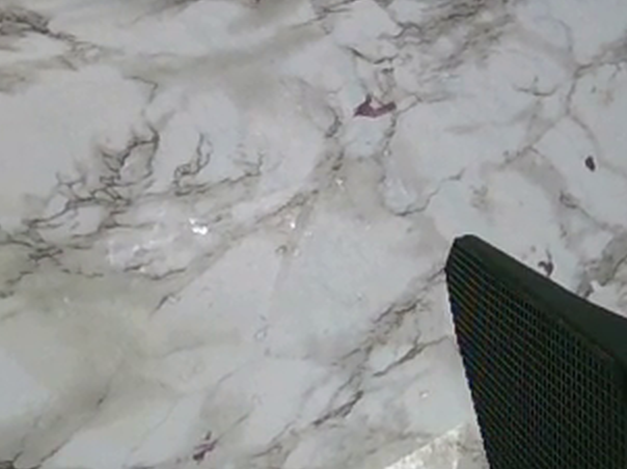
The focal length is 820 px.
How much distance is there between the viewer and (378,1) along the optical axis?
0.48m

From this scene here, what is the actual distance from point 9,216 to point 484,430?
280mm

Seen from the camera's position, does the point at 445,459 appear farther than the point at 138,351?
Yes

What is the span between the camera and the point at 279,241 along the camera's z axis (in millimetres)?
411

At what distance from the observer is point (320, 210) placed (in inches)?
16.75

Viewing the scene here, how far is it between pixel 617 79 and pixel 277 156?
25.0 cm

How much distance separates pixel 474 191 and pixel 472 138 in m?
0.03

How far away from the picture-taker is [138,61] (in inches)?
15.91

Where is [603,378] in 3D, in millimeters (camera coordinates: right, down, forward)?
(31, 15, 93)

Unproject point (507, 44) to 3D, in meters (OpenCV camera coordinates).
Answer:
(0.120, -0.118, 0.507)

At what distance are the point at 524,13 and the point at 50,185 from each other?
0.32 meters

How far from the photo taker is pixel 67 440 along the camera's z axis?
349 millimetres

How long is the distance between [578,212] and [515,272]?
0.39m

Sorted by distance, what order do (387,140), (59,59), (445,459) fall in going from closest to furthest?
(59,59)
(445,459)
(387,140)

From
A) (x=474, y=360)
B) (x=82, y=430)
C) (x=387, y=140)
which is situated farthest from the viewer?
(x=387, y=140)

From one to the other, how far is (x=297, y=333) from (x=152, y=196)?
9.7 cm

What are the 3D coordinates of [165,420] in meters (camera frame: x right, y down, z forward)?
(-0.067, 0.082, 0.368)

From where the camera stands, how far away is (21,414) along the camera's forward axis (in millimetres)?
343

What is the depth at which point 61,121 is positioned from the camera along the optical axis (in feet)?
1.25

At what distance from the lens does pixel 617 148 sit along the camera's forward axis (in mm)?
520

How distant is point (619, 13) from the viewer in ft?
1.82

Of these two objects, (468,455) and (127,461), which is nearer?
(127,461)

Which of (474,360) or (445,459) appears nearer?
(474,360)
